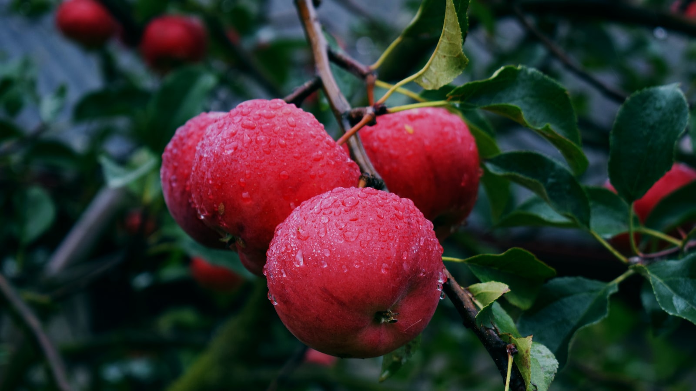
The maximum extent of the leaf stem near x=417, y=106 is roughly 2.9 cm.
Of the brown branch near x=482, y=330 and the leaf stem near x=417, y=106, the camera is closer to the brown branch.
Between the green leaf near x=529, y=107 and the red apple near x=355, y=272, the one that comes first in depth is the red apple.
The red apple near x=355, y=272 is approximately 6.8 cm in width.
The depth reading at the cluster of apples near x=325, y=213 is 28.8 cm.
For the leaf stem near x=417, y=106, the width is 0.2 cm.
